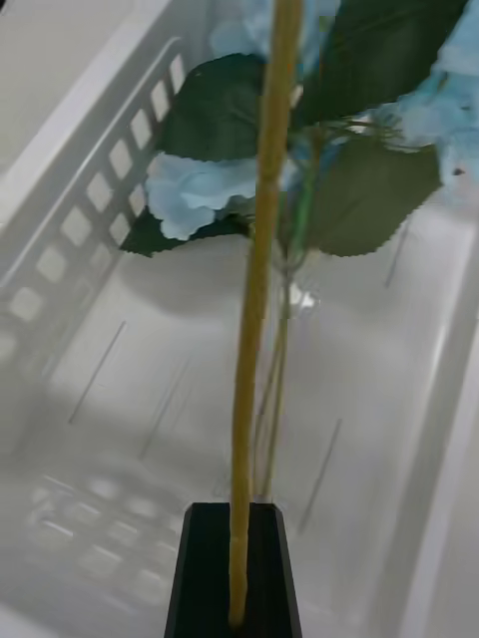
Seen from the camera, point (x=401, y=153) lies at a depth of 20.7 cm.
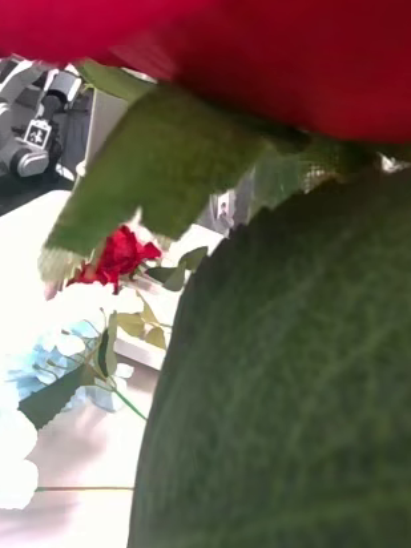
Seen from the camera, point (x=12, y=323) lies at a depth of 65.4 cm.
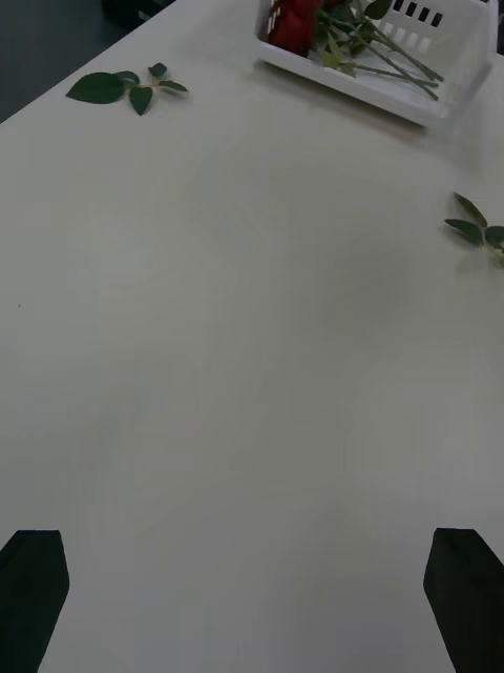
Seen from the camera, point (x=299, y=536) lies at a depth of 32.6 cm.
